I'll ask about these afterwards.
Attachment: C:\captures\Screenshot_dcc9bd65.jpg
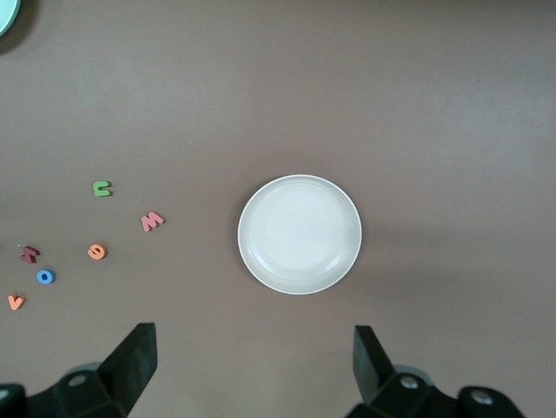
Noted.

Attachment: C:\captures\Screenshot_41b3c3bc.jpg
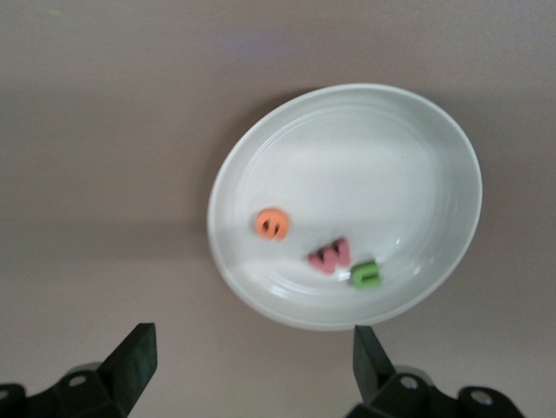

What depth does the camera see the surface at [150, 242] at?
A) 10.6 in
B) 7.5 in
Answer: A
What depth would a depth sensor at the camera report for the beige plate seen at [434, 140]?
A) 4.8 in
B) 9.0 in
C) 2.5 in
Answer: B
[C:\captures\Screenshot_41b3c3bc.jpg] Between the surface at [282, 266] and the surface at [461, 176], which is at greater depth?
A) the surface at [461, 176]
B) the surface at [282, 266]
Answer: B
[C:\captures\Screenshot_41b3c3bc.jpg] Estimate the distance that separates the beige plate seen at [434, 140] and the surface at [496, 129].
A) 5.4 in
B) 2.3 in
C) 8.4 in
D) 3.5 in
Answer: B
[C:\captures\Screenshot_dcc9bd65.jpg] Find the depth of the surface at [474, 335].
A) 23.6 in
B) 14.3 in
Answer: A
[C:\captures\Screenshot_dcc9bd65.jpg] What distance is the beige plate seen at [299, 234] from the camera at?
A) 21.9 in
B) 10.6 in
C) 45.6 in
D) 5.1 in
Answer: A
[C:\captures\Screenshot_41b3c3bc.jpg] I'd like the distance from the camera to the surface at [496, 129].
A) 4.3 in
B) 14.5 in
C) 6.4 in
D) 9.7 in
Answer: D
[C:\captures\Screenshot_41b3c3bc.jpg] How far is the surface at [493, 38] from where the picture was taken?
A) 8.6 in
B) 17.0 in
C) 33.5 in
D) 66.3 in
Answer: A
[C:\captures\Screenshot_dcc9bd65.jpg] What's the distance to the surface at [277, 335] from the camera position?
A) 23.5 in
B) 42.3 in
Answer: A
